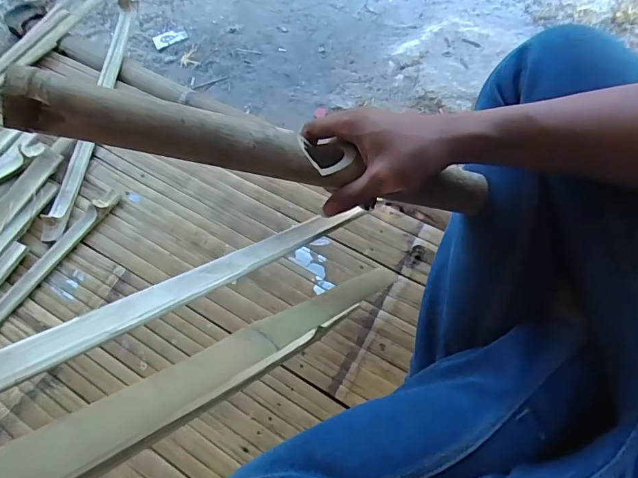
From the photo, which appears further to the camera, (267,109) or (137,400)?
(267,109)

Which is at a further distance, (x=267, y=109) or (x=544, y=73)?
(x=267, y=109)

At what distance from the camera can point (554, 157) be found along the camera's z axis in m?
0.362

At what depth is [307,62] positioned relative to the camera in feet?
5.178

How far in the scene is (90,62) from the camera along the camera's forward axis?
78.3 centimetres

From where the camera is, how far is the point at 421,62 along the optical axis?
1.490m

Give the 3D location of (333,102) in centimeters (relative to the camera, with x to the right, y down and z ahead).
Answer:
(4.7, -45.5, 147.2)

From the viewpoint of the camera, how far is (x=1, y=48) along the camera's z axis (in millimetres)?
806

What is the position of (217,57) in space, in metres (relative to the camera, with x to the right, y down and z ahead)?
(-0.372, -0.667, 1.617)

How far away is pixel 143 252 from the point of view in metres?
0.626

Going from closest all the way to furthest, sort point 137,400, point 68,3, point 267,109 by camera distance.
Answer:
1. point 137,400
2. point 267,109
3. point 68,3

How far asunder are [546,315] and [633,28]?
1.611 meters

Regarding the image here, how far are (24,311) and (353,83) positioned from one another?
1239mm

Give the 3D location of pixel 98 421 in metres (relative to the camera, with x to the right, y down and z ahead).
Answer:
(-0.106, 0.088, 0.213)

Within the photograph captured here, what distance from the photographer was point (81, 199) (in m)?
0.667

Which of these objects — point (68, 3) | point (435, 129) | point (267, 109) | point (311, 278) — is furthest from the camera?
point (68, 3)

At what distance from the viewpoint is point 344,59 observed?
156.9cm

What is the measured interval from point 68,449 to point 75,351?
5.6 cm

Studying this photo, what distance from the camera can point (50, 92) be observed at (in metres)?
0.292

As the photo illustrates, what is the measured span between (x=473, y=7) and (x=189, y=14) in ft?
3.489

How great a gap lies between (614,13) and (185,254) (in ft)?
5.600

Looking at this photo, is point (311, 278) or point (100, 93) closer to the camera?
point (100, 93)

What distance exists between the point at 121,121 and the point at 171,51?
151.5 cm
